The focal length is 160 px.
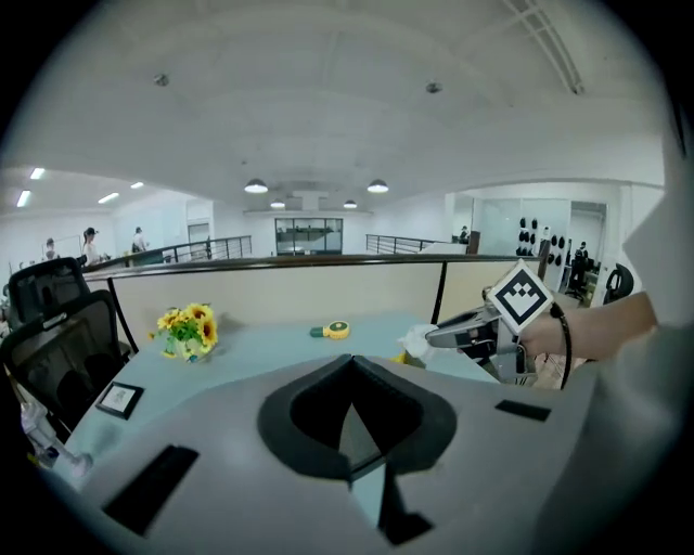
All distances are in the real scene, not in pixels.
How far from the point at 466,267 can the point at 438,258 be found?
246mm

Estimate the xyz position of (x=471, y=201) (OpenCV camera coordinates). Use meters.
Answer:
(3.832, -2.364, 4.191)

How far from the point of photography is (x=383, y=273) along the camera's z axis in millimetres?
739

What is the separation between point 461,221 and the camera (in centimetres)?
459.5

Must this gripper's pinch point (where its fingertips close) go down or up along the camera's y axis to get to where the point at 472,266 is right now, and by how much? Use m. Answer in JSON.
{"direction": "up", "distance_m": 0.116}

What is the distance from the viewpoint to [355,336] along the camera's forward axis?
598 millimetres

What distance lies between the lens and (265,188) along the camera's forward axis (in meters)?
3.271

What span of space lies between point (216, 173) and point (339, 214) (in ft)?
14.426

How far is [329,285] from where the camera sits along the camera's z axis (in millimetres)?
688

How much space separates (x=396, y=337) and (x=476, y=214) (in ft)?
17.795

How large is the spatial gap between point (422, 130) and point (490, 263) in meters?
3.338

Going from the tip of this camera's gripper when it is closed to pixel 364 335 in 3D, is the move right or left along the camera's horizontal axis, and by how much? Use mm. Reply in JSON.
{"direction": "right", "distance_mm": 52}

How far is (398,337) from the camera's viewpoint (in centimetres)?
58.5

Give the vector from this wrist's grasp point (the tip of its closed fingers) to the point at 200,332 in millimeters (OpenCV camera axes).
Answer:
(-453, 115, 264)

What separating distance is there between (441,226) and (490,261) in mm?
3504

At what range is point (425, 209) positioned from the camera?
171.77 inches

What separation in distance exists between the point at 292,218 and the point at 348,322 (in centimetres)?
617.1

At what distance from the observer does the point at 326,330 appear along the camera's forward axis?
0.584m

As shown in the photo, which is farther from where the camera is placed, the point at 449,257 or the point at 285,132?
the point at 285,132

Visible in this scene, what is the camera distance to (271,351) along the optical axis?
19.38 inches

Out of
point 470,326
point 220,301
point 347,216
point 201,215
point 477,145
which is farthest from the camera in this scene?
point 347,216

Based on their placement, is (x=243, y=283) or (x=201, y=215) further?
(x=201, y=215)

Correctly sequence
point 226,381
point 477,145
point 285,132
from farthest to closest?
1. point 285,132
2. point 477,145
3. point 226,381

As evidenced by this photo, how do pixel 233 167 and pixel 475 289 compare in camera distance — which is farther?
pixel 233 167

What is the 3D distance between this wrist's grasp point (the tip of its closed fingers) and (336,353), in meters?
0.443

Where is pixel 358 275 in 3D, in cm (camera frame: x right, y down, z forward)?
(4.0, -0.1, 71.0)

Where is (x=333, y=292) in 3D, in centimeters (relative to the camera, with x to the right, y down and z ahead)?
(-6.8, 7.0, 70.0)
